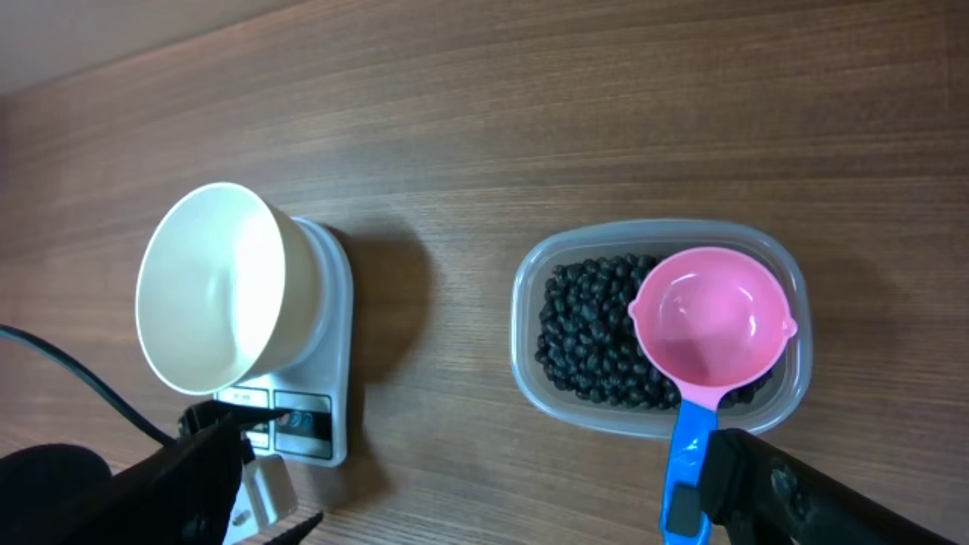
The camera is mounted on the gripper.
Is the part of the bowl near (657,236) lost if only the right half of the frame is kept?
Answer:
No.
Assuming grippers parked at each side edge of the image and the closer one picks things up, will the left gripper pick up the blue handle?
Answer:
No.
